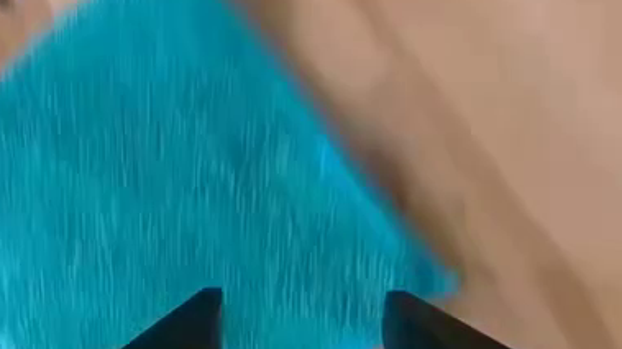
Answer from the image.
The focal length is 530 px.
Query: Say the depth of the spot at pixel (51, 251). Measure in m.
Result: 0.178 meters.
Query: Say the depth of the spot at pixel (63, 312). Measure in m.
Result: 0.175 meters.
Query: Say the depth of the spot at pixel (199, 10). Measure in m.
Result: 0.176 meters.
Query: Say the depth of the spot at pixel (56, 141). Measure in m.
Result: 0.182 meters.
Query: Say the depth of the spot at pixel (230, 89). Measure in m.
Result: 0.171 meters.
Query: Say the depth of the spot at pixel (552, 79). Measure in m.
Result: 0.154 meters.
